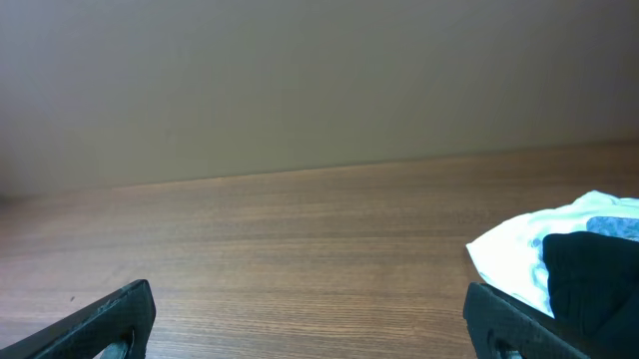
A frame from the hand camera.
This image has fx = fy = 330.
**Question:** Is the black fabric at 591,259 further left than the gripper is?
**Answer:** No.

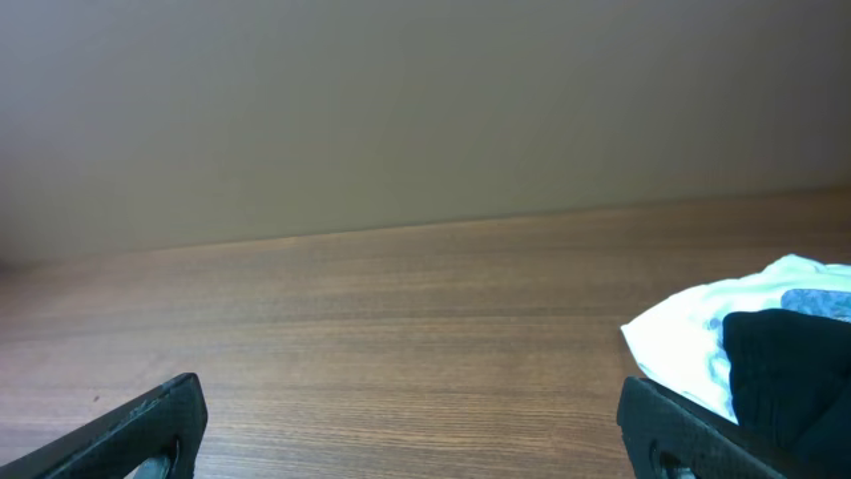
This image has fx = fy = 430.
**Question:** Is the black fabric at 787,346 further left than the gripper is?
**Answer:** No.

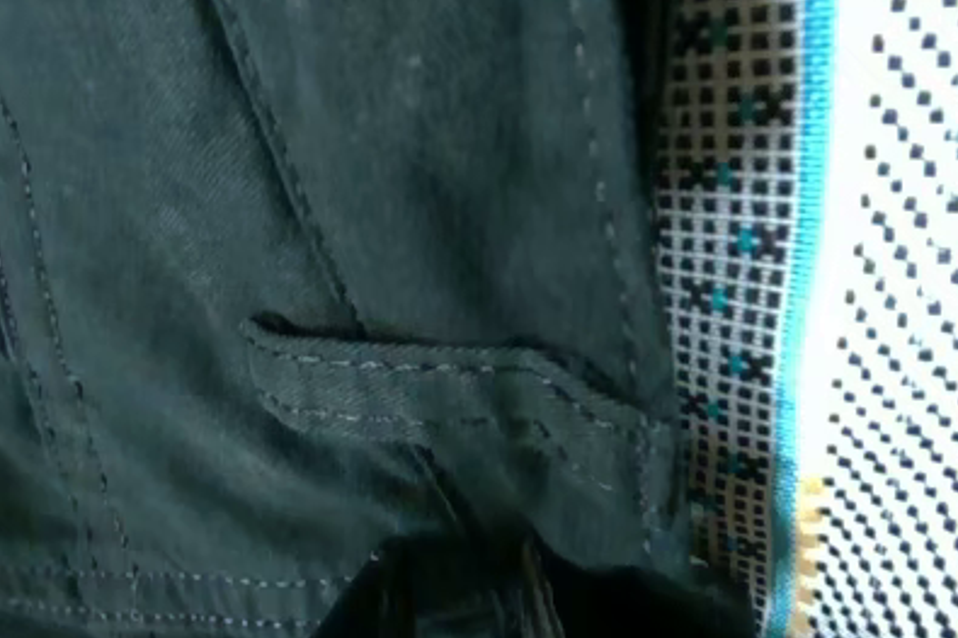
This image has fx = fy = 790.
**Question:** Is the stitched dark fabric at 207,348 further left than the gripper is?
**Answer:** Yes.

